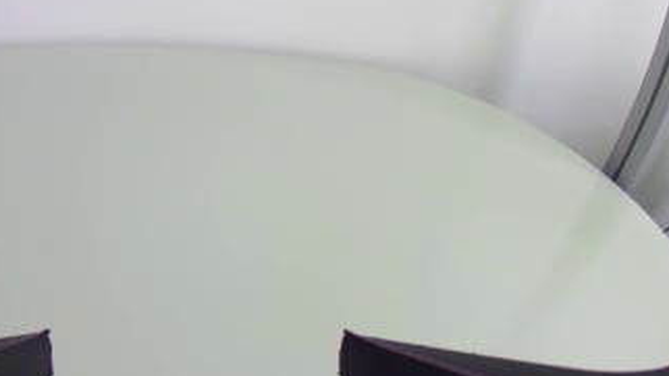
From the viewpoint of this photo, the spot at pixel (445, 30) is 72.6 cm away.
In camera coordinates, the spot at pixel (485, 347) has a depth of 35.0 cm.
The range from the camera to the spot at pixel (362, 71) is 72.2 cm.
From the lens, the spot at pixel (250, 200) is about 42.9 cm away.
